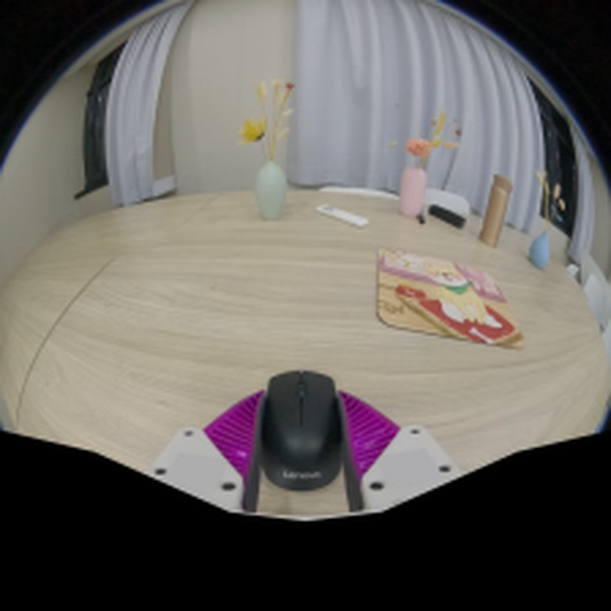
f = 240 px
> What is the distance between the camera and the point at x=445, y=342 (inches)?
I'd say 9.9 inches.
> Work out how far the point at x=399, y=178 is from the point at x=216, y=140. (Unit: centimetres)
Around 96.8 centimetres.
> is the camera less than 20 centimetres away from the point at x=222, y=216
nope
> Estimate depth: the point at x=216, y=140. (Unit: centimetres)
Depth: 95.0 centimetres.
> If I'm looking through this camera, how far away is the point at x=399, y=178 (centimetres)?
The depth is 103.8 centimetres.
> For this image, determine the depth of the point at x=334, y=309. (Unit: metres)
Depth: 0.292 metres.
